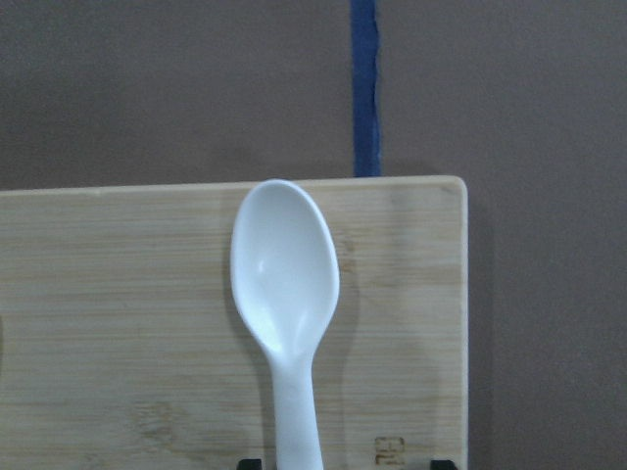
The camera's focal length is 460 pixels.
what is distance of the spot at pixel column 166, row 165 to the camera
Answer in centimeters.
16.4 cm
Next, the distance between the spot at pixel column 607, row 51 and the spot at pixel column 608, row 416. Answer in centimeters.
13.0 cm
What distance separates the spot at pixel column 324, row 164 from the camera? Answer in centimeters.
16.2 cm
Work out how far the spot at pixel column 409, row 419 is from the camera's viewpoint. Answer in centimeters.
15.3 cm
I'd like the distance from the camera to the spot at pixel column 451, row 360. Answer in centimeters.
15.0 cm
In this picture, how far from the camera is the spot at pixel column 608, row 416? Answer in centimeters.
16.7 cm
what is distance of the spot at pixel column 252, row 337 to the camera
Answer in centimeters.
15.2 cm
